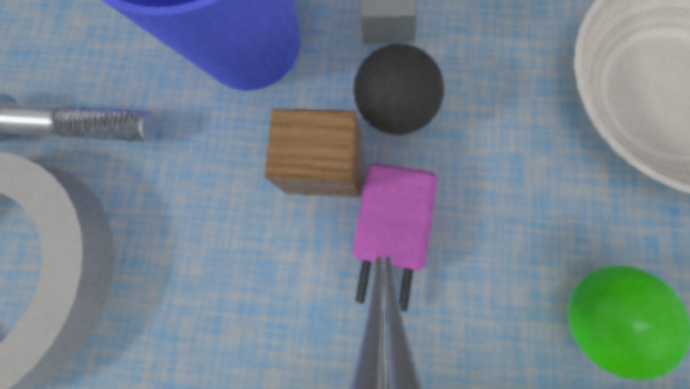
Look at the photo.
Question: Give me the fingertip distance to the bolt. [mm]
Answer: 168

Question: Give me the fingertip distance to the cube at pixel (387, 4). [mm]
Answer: 129

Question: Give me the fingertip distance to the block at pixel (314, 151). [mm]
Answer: 57

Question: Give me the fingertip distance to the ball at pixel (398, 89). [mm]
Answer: 77

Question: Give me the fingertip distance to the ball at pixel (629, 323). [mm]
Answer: 91

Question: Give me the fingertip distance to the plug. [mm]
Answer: 42

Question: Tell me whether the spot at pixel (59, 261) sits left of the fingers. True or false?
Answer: True

